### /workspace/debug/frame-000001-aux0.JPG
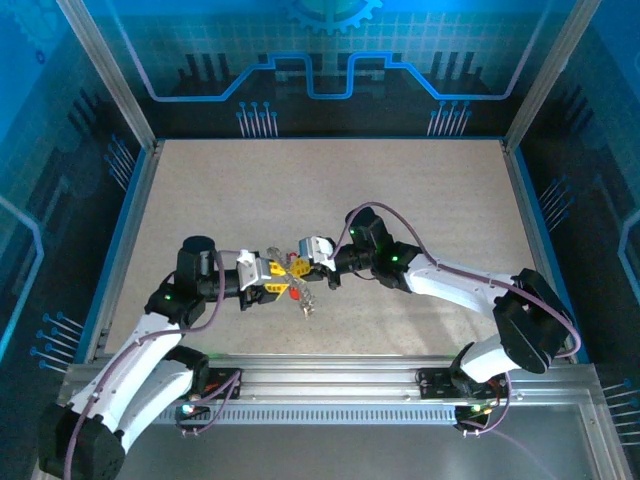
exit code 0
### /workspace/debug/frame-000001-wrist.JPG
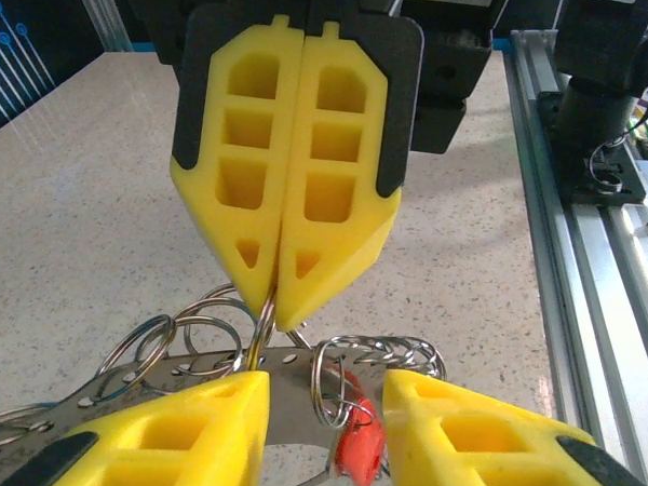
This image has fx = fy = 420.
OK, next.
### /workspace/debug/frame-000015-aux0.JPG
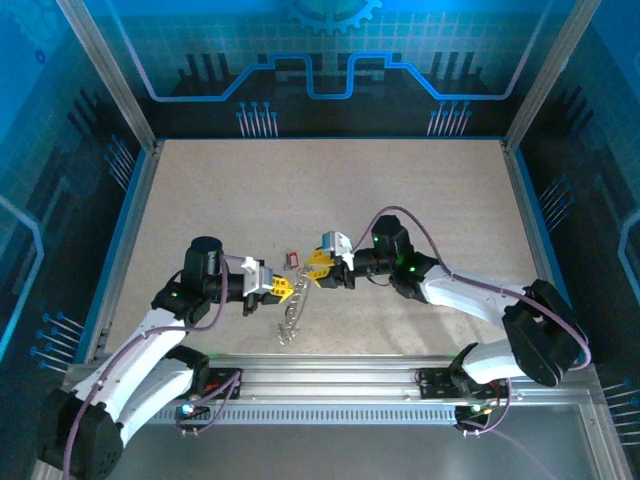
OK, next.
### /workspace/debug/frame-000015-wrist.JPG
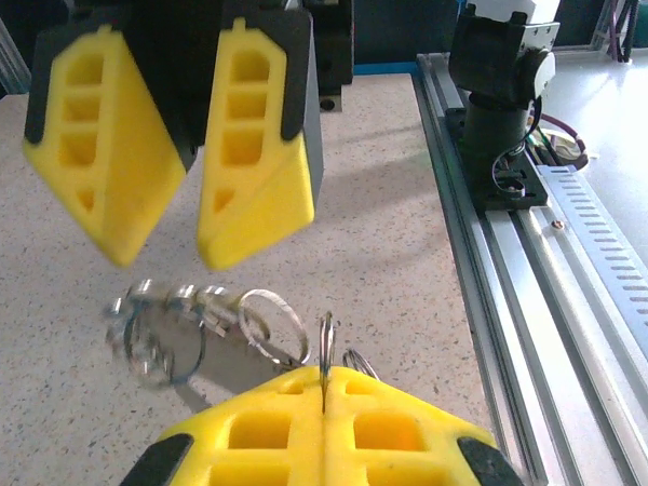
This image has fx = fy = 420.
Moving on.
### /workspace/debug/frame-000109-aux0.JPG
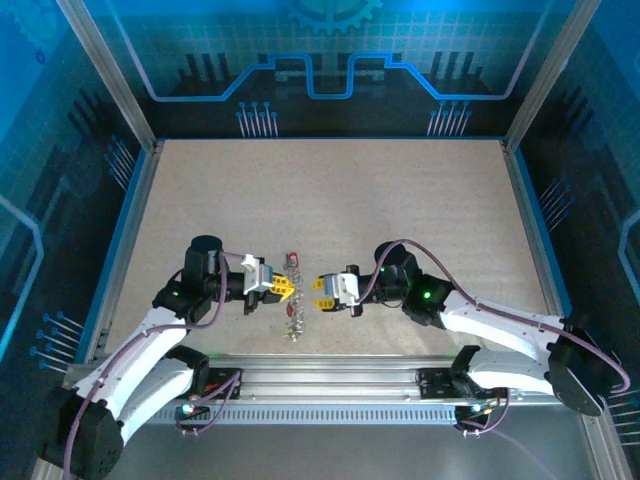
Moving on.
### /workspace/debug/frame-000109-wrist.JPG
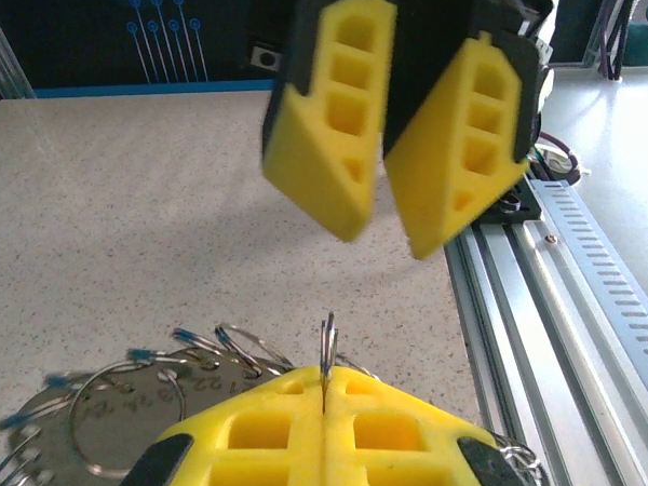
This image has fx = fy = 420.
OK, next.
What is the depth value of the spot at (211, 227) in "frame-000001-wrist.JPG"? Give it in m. 0.088
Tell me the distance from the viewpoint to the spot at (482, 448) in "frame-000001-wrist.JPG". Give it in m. 0.072
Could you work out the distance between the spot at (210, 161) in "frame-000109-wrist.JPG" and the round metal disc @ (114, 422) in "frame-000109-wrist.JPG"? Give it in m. 0.346
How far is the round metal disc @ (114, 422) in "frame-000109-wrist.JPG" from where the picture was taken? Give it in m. 0.256
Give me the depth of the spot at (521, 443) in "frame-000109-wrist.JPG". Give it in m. 0.259
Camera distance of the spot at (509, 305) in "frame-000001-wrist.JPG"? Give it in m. 0.320
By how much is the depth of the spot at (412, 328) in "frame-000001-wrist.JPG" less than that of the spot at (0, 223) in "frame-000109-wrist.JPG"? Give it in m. 0.142
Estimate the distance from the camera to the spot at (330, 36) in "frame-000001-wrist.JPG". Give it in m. 0.090
